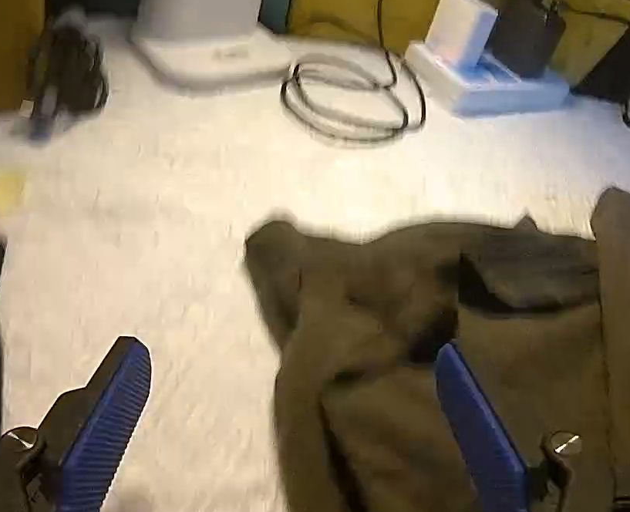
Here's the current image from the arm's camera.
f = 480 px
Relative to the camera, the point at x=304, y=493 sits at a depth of 140 millimetres.
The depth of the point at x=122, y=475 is 133 millimetres.
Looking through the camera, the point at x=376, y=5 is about 354 millimetres away.
